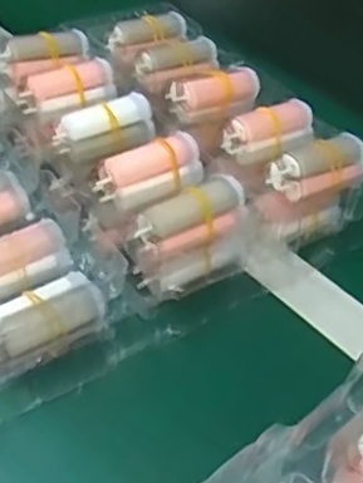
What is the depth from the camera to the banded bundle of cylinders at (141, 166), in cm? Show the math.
Edges: (92, 190), (198, 147)
Physical size parallel to the image plane ~ 7.0 cm
Apparent size = sqrt((198 - 92)**2 + (190 - 147)**2) = 114 px
Focal length ~ 700 px
Depth = focal length * physical size / apparent size = 700 * 7.0 / 114 = 43.0 cm
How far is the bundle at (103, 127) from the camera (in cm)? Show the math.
Edges: (53, 146), (152, 113)
Physical size parallel to the image plane ~ 6.8 cm
Apparent size = sqrt((152 - 53)**2 + (146 - 113)**2) = 104 px
Depth = focal length * physical size / apparent size = 700 * 6.8 / 104 = 45.8 cm
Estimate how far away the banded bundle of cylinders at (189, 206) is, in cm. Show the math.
Edges: (134, 238), (241, 184)
Physical size parallel to the image plane ~ 7.0 cm
Apparent size = sqrt((241 - 134)**2 + (238 - 184)**2) = 120 px
Depth = focal length * physical size / apparent size = 700 * 7.0 / 120 = 40.8 cm
